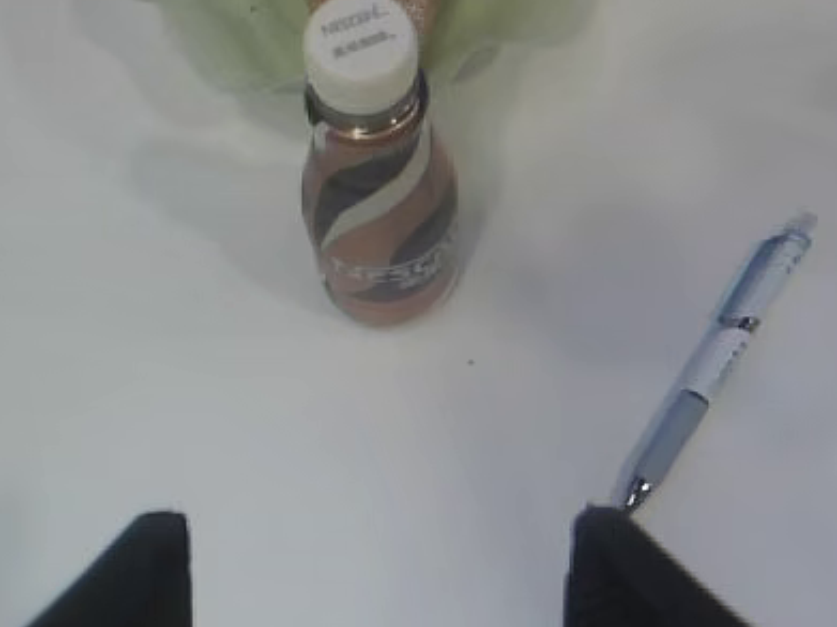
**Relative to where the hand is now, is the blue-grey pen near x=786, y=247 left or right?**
right

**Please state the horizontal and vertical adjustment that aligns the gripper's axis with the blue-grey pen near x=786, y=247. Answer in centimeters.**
16.9 centimeters to the right / 5.8 centimeters down

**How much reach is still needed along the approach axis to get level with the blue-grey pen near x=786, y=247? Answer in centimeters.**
30.7 centimeters

